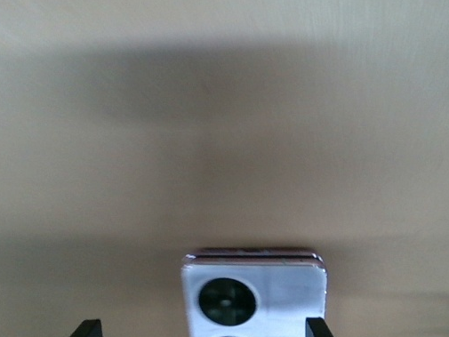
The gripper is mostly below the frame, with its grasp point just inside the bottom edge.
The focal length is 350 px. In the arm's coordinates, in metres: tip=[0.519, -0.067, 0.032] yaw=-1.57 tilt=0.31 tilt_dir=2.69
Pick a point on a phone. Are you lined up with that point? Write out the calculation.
Phone: pixel (252, 297)
Going straight down, the gripper lands at: (212, 293)
Error right in the picture ≈ 0.021 m
Error up in the picture ≈ 0.000 m
Picture right, in the arm's axes = (cos(yaw), sin(yaw)) = (cos(-1.57), sin(-1.57)) = (0.001, -1.000)
Picture up, in the arm's axes = (-sin(yaw), cos(yaw)) = (1.000, 0.001)
Move = error right × picture right + error up × picture up = 0.021 × (0.001, -1.000) + 0.000 × (1.000, 0.001) = (0.000, -0.021) m
New position = tip + move = (0.519, -0.067) + (0.000, -0.021) = (0.519, -0.088) m
Distance to move = √(0.000² + (-0.021)²) = 0.021 m
Lined up (within 0.02 m)? 0.021 ≥ 0.02, so no
